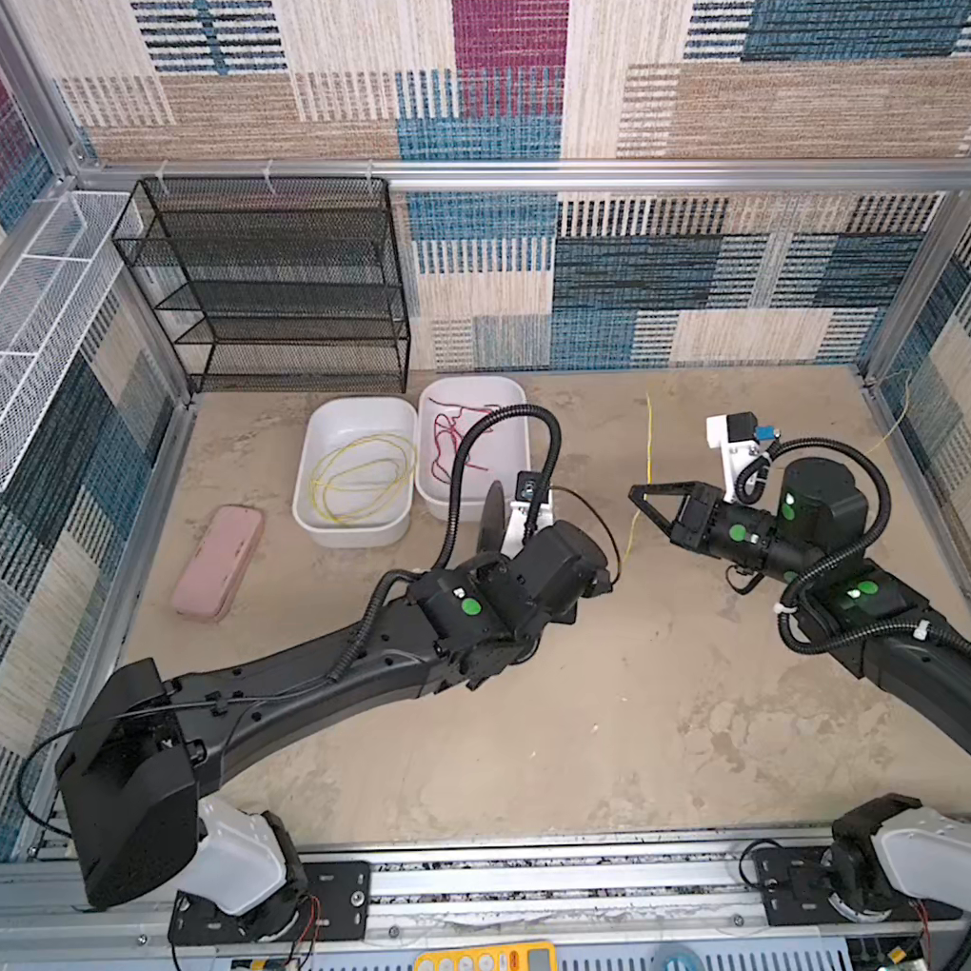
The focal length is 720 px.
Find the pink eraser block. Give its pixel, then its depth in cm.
(209, 582), 95.5 cm
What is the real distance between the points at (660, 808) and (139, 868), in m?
0.561
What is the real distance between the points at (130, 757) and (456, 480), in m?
0.309
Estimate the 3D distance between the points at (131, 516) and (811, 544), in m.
0.959
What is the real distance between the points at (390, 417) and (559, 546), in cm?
59.5
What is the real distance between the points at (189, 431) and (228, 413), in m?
0.067
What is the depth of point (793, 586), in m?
0.612
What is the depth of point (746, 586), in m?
0.707
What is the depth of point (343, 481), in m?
1.099
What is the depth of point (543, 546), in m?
0.580
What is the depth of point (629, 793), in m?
0.812
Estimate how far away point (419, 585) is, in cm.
55.5
